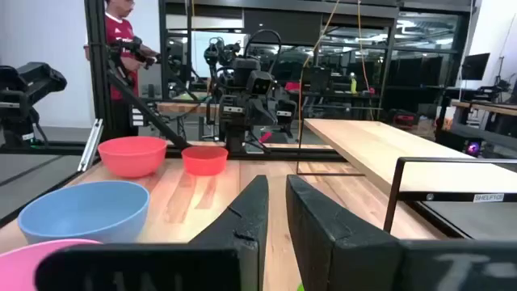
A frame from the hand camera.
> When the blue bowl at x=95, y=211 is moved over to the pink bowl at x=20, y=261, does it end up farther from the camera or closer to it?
closer
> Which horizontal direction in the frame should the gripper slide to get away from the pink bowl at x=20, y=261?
right
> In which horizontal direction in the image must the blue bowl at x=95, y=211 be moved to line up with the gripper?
right
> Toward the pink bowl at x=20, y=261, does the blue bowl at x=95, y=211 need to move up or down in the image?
down
